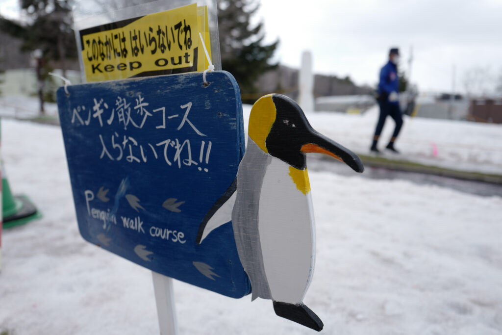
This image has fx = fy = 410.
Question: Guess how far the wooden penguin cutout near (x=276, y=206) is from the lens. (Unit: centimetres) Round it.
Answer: 76 centimetres, roughly.

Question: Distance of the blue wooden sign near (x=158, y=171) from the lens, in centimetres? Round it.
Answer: 90 centimetres or so.

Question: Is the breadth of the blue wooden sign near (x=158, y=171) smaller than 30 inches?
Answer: Yes.

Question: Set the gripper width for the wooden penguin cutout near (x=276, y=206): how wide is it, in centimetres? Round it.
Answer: It's about 28 centimetres across.

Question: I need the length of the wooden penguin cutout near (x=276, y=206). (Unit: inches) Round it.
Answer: Approximately 16 inches.

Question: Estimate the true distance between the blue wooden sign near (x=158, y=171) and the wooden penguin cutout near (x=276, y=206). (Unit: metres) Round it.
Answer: Best guess: 0.30 metres.

